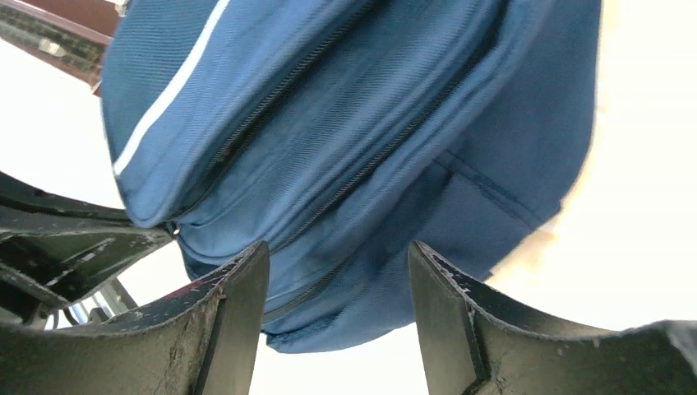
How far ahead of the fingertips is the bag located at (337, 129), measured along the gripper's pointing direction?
4 centimeters
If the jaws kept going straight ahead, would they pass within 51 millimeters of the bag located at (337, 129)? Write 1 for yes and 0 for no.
1
